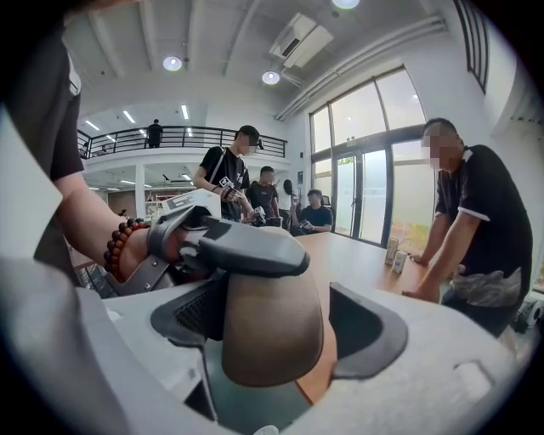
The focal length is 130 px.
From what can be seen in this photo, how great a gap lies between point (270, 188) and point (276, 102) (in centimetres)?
484.4

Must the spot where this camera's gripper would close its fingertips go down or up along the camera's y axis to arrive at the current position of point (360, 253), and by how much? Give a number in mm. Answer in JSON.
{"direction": "down", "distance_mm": 187}

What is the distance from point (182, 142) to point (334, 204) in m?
5.20

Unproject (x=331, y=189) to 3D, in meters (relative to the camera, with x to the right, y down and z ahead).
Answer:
(1.731, -0.849, 3.557)

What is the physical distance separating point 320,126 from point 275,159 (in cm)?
198.1

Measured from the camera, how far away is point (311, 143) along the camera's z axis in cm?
401.3

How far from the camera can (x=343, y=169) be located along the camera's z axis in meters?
3.25

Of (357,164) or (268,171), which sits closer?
(268,171)

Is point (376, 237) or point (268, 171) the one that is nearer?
point (268, 171)

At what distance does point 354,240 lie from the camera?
1016 mm

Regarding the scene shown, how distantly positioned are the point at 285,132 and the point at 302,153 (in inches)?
57.61

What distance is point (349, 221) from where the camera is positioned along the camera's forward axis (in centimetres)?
324.3

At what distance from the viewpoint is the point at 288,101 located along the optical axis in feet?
13.56

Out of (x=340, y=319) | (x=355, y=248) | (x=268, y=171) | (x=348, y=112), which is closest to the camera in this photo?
(x=340, y=319)

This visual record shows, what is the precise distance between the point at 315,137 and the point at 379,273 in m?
4.68

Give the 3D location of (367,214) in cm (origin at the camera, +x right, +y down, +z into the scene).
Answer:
(239.1, -8.1, 283.3)

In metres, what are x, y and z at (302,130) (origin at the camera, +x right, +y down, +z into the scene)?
(1.017, -3.086, 3.968)

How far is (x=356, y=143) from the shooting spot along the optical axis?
8.874ft

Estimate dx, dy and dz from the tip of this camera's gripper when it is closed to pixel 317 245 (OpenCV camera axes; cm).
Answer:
(33.7, 15.9, 81.3)

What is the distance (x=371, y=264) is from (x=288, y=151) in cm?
507.2

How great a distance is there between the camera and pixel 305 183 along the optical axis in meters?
4.15

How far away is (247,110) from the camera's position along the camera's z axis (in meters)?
4.00

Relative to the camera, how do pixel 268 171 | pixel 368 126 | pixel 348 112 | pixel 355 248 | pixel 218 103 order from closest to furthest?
pixel 355 248 → pixel 268 171 → pixel 368 126 → pixel 348 112 → pixel 218 103

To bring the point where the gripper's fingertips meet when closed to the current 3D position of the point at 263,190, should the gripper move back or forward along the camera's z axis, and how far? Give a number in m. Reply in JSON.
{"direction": "forward", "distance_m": 1.853}

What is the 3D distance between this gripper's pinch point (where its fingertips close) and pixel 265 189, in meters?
1.94

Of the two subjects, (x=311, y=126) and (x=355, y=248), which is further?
(x=311, y=126)

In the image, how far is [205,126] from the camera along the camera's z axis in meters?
3.62
